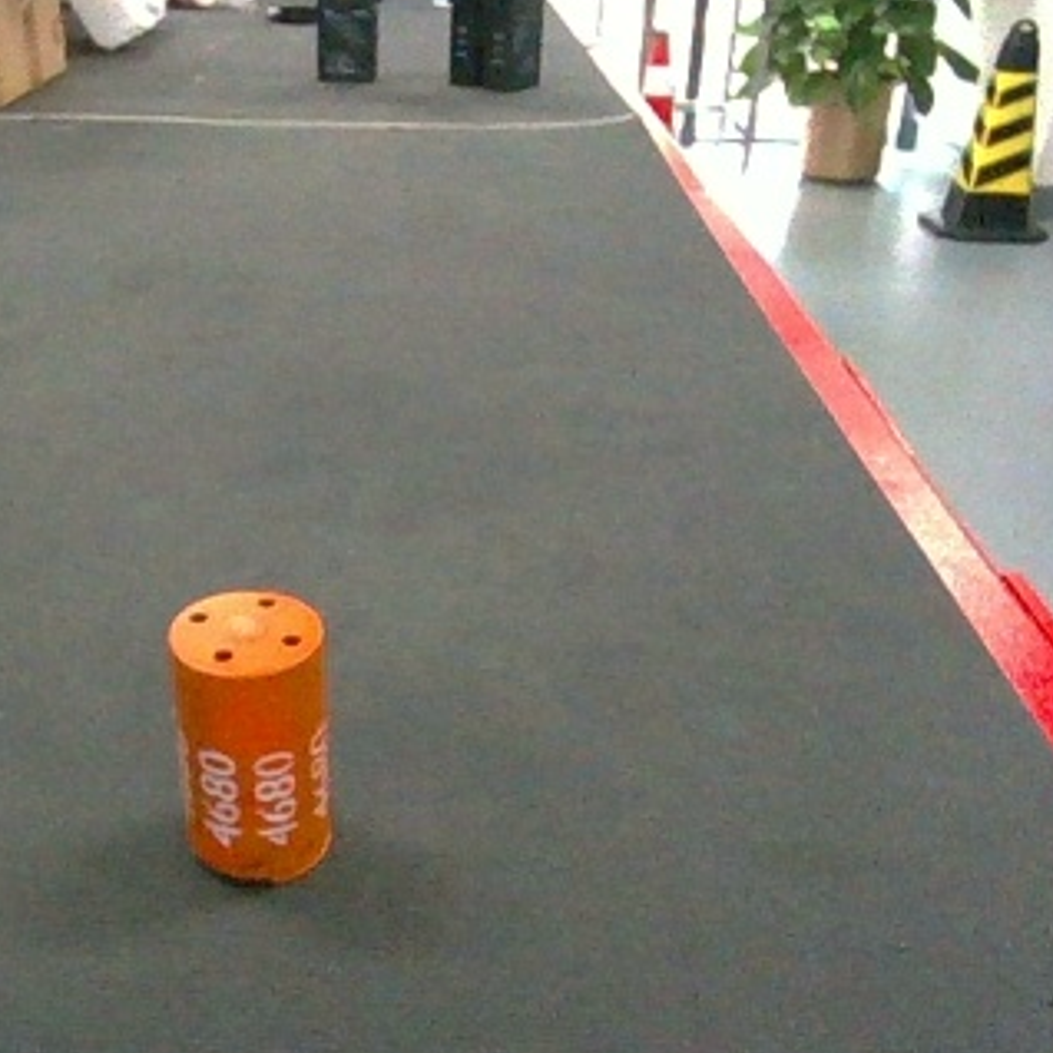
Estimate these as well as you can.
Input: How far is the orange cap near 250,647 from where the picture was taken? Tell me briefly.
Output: In camera coordinates, the orange cap near 250,647 has a depth of 36.8 cm.
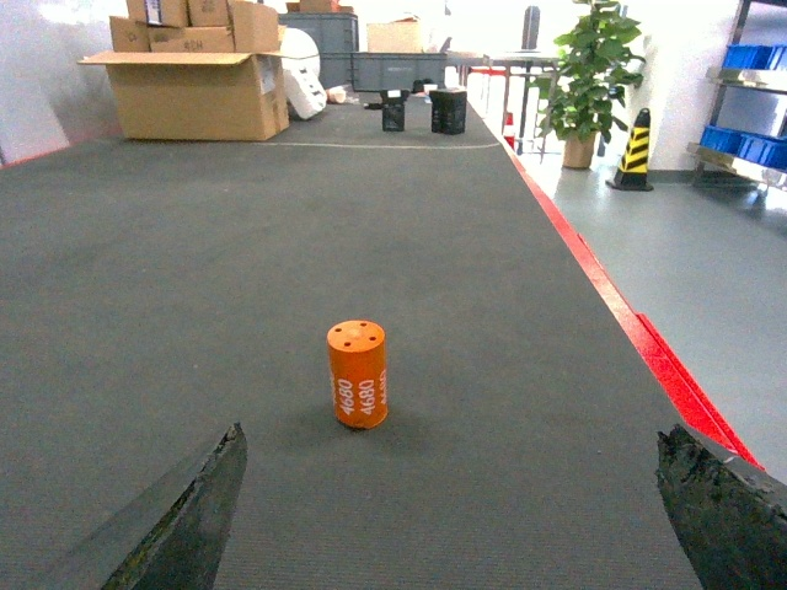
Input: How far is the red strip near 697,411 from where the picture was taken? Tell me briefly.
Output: In camera coordinates, the red strip near 697,411 has a depth of 41.6 cm.
